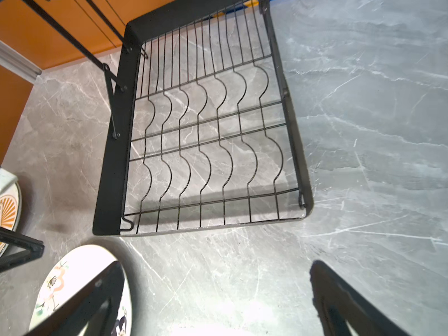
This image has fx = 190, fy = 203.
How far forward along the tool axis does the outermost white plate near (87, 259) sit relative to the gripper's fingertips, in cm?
Roughly 16.3cm ahead of the tips.
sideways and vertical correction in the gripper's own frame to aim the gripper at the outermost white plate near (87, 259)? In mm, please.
You'd move 231mm left and 201mm down.
